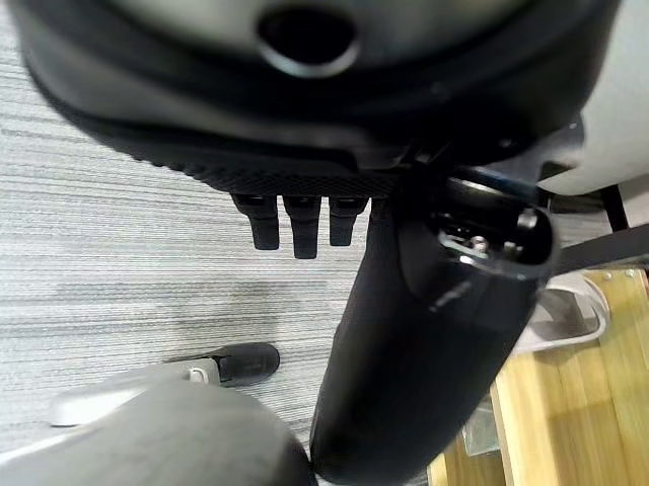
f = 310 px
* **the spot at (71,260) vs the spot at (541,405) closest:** the spot at (541,405)
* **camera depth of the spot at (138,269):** 51 centimetres
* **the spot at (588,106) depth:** 52 centimetres
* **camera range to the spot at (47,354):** 46 centimetres
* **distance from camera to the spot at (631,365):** 43 centimetres
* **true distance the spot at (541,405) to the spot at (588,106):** 50 centimetres
